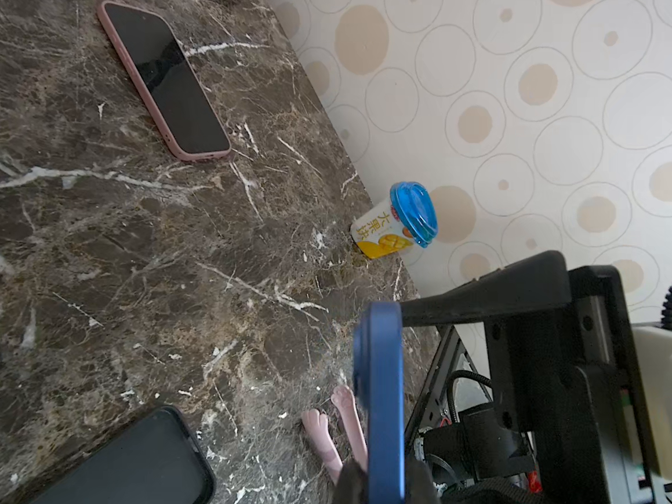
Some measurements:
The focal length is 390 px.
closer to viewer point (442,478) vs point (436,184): Point (442,478)
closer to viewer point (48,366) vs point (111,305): Point (48,366)
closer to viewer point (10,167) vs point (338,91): Point (10,167)
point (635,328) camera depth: 6 inches
